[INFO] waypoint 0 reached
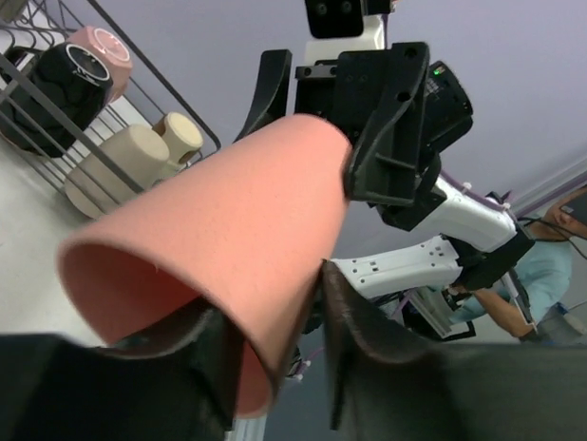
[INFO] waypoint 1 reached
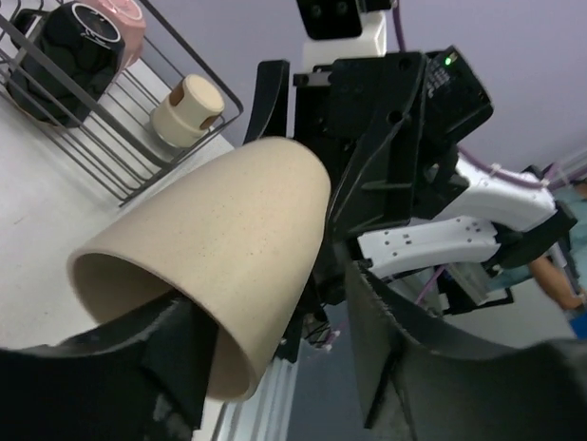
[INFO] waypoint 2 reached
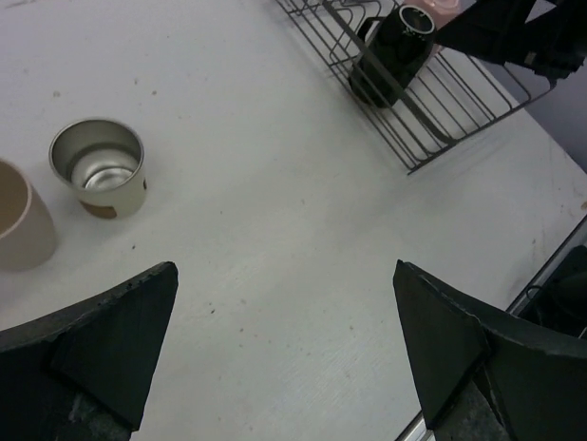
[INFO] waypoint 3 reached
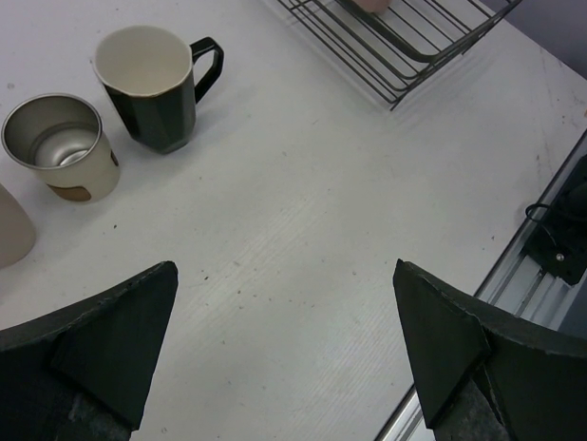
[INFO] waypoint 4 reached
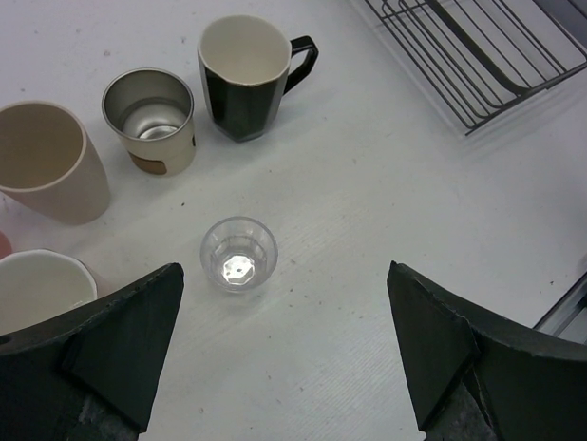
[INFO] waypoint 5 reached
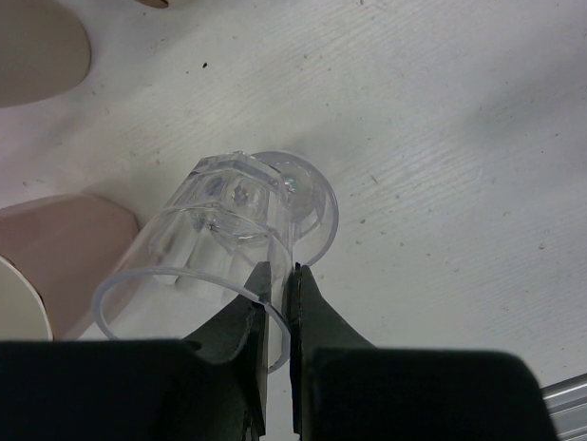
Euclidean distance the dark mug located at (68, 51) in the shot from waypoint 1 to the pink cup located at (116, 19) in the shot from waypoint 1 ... 0.081 m
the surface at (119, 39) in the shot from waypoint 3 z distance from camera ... 0.332 m
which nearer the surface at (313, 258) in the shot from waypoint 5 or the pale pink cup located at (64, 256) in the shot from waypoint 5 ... the pale pink cup located at (64, 256) in the shot from waypoint 5
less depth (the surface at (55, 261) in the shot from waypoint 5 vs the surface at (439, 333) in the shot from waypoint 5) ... the surface at (55, 261) in the shot from waypoint 5
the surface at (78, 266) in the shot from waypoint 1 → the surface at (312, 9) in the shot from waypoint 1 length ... 0.198 m
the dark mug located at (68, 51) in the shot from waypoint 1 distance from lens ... 0.359 m
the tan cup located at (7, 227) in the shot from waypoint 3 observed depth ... 0.308 m
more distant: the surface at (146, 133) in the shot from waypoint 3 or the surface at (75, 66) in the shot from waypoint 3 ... the surface at (75, 66) in the shot from waypoint 3
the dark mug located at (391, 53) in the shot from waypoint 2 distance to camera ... 0.447 m
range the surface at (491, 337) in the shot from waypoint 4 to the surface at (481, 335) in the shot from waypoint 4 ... 0.004 m
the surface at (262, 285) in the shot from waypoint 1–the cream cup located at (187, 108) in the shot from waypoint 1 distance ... 0.434 m
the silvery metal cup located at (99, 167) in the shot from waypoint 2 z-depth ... 0.406 m
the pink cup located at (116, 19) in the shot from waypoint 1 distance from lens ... 0.410 m
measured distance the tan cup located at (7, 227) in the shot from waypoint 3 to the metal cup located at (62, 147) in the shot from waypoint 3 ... 0.106 m
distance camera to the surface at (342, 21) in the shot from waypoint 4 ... 0.511 m
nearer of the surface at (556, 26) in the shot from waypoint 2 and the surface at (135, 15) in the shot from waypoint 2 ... the surface at (556, 26) in the shot from waypoint 2
